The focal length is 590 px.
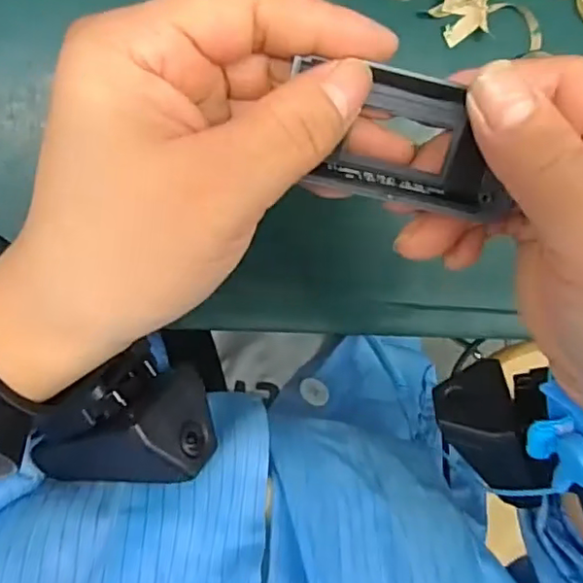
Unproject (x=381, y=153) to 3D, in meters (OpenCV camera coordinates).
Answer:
(0.027, -0.044, 0.179)

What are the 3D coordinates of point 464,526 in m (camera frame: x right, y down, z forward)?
(0.066, 0.087, 0.255)

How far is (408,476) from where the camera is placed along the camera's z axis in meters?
0.278

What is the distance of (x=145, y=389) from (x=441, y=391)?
0.119 metres

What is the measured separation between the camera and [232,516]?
22.6cm

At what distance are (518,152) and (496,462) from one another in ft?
0.519

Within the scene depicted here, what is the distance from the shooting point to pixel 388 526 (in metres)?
0.243

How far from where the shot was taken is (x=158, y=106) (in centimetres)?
13.9

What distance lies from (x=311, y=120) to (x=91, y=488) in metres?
0.155

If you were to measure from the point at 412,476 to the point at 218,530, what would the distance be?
99 millimetres

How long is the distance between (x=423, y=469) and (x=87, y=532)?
153mm

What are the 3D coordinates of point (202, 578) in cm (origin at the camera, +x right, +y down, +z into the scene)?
(-3.0, 8.9, 20.8)

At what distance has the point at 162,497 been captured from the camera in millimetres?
213

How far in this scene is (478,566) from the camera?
9.39 inches

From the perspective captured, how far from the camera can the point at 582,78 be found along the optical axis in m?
0.166

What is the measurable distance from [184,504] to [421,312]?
7.96 inches

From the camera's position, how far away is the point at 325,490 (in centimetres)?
24.7

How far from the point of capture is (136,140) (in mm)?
135
